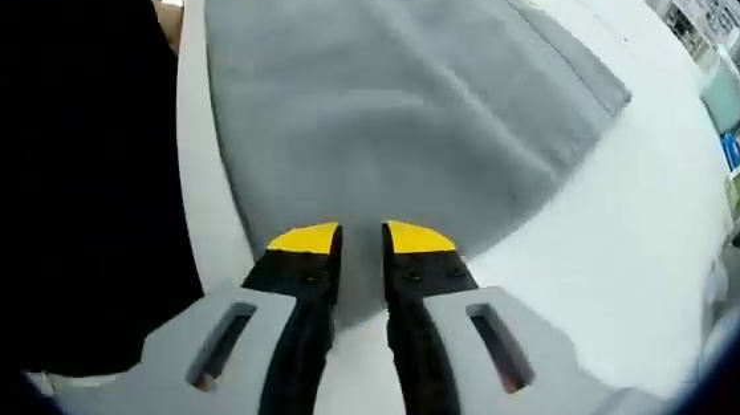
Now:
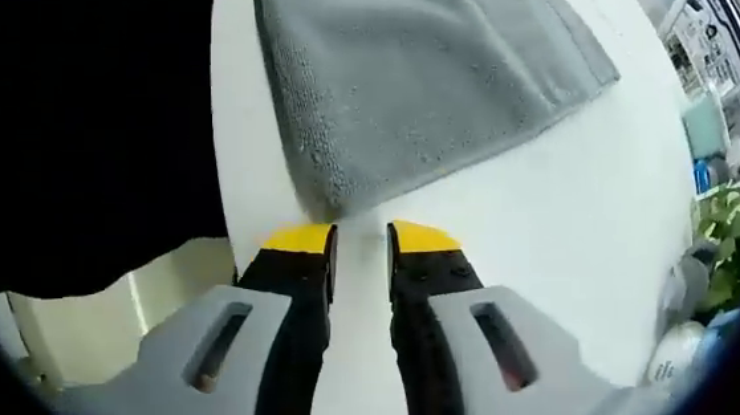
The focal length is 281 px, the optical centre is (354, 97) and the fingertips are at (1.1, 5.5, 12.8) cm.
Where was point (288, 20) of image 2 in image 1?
[245, 144]
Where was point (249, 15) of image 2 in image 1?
[210, 138]
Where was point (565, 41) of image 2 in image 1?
[567, 79]
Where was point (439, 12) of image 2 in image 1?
[415, 101]
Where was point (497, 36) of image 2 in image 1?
[485, 109]
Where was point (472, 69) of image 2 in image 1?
[457, 161]
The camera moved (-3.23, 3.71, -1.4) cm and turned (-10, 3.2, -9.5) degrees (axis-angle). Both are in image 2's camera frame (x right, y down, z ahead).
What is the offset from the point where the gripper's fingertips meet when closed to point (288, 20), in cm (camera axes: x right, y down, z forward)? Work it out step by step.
Same point in image 1: (245, 144)
Lens distortion: small
Corrected for the turn = (245, 144) rotated by (10, -3.2, 9.5) degrees = (225, 75)
Parallax in x = 225 - 288 = -63 px
Pixels from centre = 225 - 354 = -129 px
Depth = (focal length · move right - pixels from centre · move ahead) / parallax = (281 · (-3.23) - (-129) · (-1.4)) / (-63) = (-907.63 - 180.6) / (-63) = -1088.23 / (-63) = 17.3 cm
Right of the camera ≈ -4.2 cm
Down from the camera ≈ -4.9 cm
From the fingertips = (right, down, depth) - fingertips = (-4.2, -4.9, 17.3) - (1.1, 5.5, 12.8) = (-5.3, -10.4, 4.5) cm
Between the fingers? no
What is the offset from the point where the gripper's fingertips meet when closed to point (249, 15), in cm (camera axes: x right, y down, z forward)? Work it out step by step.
Same point in image 1: (210, 138)
Lens distortion: too large to triangulate
Depth ≈ 17.2 cm
Right of the camera ≈ -6.9 cm
Down from the camera ≈ -5.5 cm
From the fingertips = (right, down, depth) - fingertips = (-6.9, -5.5, 17.2) - (1.1, 5.5, 12.8) = (-8.0, -11.0, 4.4) cm
Between the fingers? no
